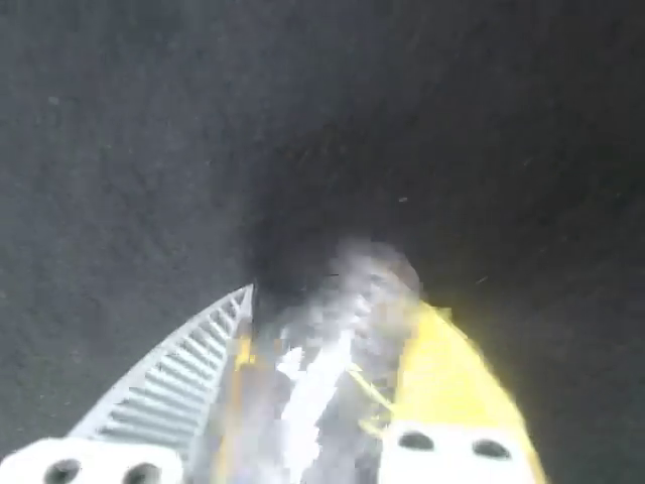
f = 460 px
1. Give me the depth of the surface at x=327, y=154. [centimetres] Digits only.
11.1
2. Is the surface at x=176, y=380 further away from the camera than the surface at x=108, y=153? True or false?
false
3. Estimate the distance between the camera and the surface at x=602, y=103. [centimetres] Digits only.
10.0
